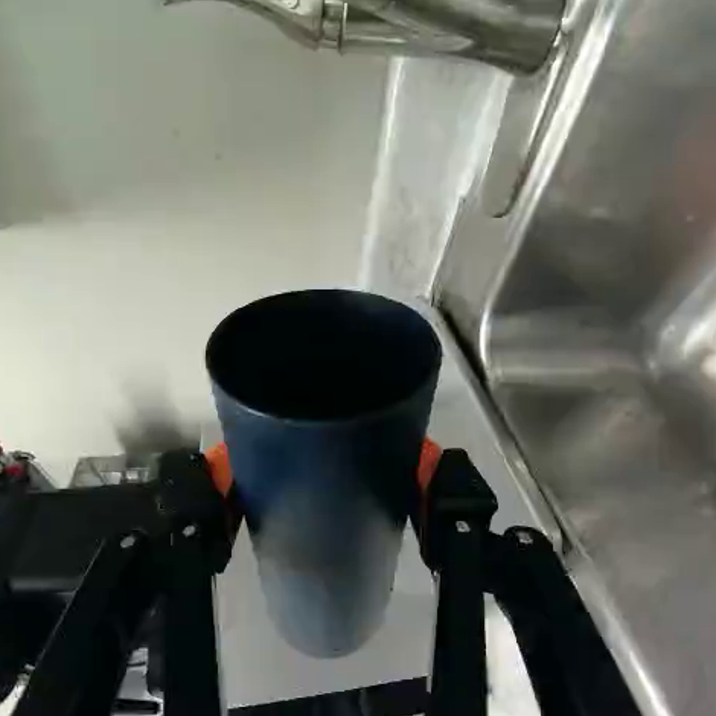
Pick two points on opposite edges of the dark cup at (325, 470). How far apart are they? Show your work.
Real size ~ 5.6 cm
Opposite edges: (240, 491), (419, 448)
Apparent size = sqrt((419 - 240)**2 + (491 - 448)**2) = 184 px
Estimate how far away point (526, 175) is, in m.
0.291
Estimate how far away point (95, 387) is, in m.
0.591
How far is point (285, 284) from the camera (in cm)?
49.6
